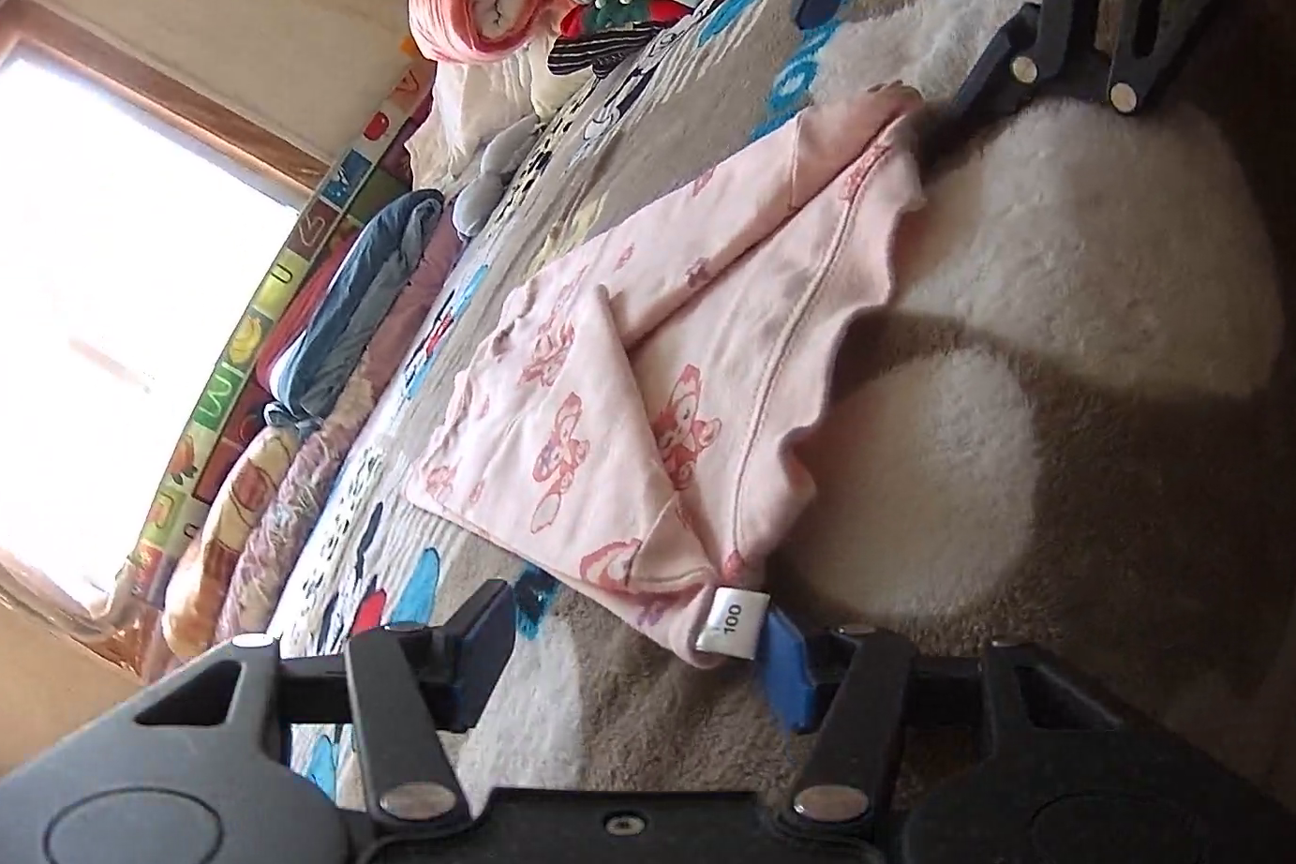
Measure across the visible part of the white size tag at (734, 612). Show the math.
Real size: about 1.3 cm
Endpoints: (723, 655), (741, 589)
Size in the image = sqrt((741 - 723)^2 + (655 - 589)^2) = 68 px
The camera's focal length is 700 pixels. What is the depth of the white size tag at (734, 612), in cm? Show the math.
Depth = focal length * real size / size in the image = 700 * 1.3 / 68 = 13.4 cm
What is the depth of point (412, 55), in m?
1.797
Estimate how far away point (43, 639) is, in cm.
141.7
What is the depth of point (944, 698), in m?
0.085
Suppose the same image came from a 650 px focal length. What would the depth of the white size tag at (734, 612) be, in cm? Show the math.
Depth = focal length * real size / size in the image = 650 * 1.3 / 68 = 12.4 cm
